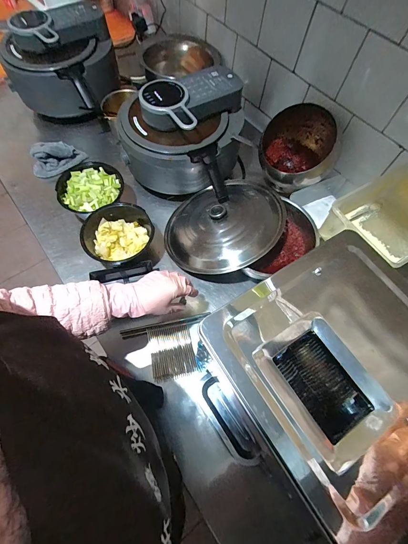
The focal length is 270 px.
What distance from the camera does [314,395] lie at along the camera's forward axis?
362mm

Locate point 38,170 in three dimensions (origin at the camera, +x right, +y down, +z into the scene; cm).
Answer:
(-49.4, -30.2, 80.5)

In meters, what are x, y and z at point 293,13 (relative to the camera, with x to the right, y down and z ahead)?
(0.226, -0.657, 0.684)

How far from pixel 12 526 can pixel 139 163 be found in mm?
702

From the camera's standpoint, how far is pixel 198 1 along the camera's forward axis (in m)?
0.925

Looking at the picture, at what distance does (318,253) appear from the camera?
0.382 metres

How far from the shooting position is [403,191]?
70.1 cm

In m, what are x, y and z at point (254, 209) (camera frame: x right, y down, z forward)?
(0.127, -0.158, 0.681)

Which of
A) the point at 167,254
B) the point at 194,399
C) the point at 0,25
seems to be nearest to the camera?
the point at 194,399

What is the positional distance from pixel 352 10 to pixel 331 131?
25.9 centimetres

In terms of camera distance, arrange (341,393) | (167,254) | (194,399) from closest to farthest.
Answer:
1. (341,393)
2. (194,399)
3. (167,254)

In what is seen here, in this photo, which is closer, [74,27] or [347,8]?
[347,8]

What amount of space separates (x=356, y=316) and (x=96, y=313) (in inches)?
24.13

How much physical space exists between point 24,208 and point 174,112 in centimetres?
50.4

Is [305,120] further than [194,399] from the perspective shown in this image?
Yes

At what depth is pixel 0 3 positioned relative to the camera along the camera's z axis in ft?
3.465

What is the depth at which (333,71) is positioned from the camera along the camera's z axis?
0.675 meters

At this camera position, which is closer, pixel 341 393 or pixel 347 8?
pixel 341 393

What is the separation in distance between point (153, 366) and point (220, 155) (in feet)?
1.762

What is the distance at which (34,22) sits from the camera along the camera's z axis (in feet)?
2.211

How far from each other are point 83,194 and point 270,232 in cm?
47.7

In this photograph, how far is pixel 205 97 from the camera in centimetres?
66.1

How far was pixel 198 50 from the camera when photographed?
0.928 m
